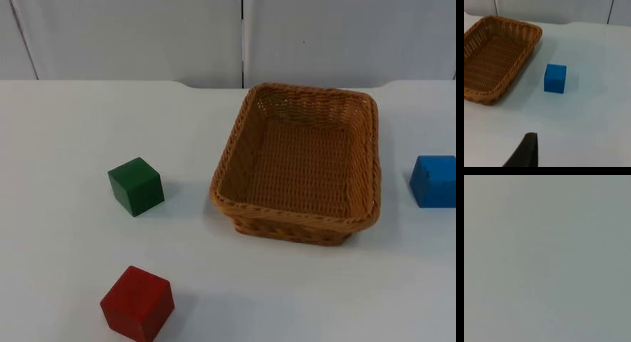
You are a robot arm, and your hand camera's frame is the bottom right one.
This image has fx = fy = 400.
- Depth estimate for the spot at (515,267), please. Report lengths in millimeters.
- 550 mm
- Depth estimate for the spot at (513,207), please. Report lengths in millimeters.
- 639 mm
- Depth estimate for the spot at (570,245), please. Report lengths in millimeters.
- 568 mm
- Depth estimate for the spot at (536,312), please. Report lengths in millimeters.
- 493 mm
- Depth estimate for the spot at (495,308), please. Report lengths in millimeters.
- 506 mm
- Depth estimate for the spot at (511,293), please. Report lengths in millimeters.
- 519 mm
